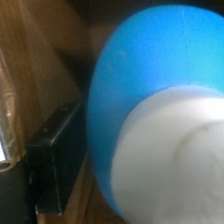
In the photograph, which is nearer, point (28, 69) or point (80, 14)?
point (28, 69)

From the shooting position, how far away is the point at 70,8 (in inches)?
6.15

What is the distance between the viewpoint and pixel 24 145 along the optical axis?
7.2 centimetres

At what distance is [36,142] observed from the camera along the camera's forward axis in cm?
7.0

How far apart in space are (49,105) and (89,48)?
132 mm

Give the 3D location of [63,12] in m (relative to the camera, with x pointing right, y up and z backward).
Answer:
(-0.028, 0.059, -0.141)

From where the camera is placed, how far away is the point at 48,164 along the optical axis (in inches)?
2.78

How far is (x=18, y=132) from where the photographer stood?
69 mm

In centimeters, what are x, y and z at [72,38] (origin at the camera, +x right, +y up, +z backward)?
(-2.5, 4.8, -15.5)

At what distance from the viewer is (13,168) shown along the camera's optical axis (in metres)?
0.069

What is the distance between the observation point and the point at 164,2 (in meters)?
0.204

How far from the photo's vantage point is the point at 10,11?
0.264 feet

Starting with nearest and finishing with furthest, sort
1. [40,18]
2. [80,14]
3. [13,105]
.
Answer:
[13,105], [40,18], [80,14]

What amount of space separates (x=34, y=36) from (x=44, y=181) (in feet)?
0.193

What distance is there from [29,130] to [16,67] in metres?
0.023

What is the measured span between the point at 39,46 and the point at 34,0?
2.0cm

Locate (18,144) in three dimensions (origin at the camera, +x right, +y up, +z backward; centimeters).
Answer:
(-2.6, -0.9, -6.9)

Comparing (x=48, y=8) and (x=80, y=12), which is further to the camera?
(x=80, y=12)

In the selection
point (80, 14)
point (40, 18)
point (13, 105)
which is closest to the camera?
point (13, 105)

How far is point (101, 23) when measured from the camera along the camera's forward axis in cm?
21.6

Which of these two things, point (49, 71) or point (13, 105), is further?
point (49, 71)
